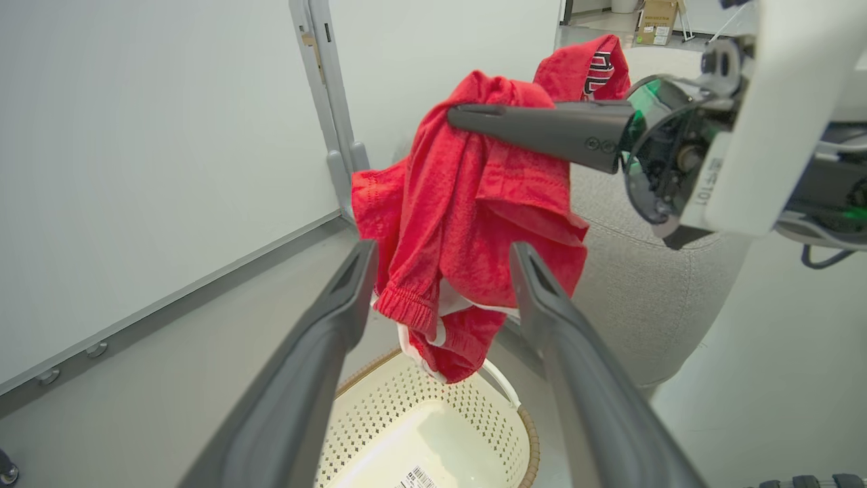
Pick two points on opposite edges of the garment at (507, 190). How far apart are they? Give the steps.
Actual size ≈ 11.5 cm
Edges: (435, 106), (581, 275)
Size in the image = √((581 - 435)² + (275 - 106)²) = 223 px
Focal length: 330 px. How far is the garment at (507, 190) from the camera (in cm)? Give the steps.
Depth = focal length · actual size / size in the image = 330 · 11.5 / 223 = 17.0 cm
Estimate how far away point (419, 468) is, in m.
0.475
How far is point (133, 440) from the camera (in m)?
0.520
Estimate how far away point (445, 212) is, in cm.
16.9
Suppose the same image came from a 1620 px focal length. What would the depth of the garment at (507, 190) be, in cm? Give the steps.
Depth = focal length · actual size / size in the image = 1620 · 11.5 / 223 = 83.5 cm
